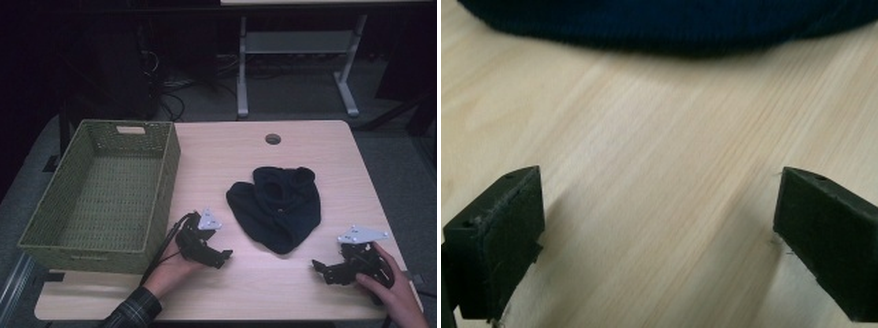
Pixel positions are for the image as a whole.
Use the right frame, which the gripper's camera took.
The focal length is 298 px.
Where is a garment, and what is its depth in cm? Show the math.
Location: (686, 23)
Endpoints: (493, 27), (854, 27)
Span in the image = 854 - 493 = 361 px
Physical span: about 17.2 cm
Depth = focal length * physical span / span in the image = 298 * 17.2 / 361 = 14.2 cm
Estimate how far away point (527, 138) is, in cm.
11.9
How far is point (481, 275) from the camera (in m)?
0.062
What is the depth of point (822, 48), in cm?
14.0
